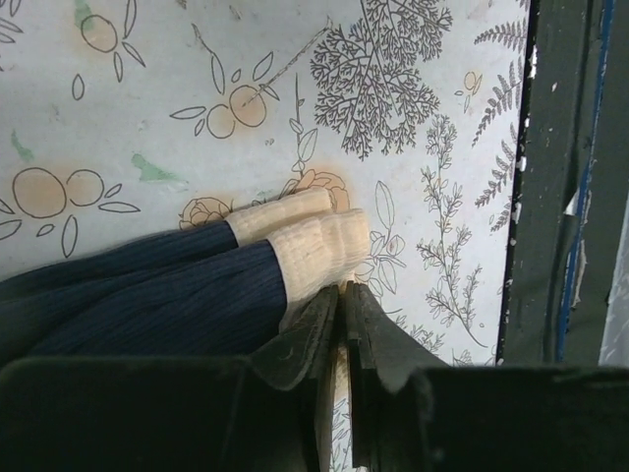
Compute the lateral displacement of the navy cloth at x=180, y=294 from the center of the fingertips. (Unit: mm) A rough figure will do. My estimate is 42 mm to the left.
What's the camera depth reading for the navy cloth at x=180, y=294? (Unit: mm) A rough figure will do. About 112 mm.
